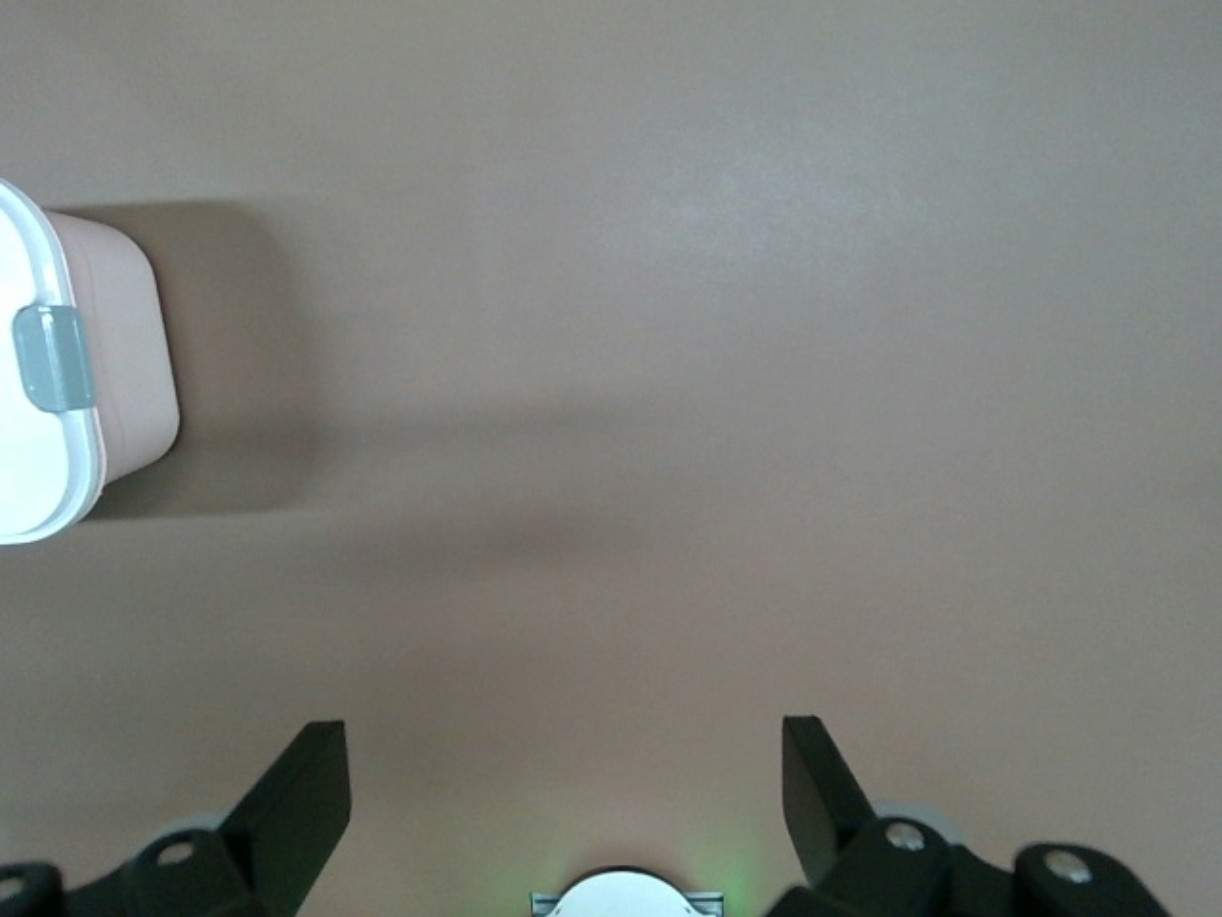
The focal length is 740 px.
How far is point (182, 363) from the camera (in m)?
0.609
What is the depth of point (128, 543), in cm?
64.7
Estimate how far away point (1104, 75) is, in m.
0.535
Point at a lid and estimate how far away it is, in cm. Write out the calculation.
Pixel: (52, 459)
Opposite edges: (52, 230), (52, 533)
Size in the image = 533 - 230 = 303 px
True size ~ 19.9 cm
Depth = focal length * true size / size in the image = 740 * 19.9 / 303 = 48.6 cm
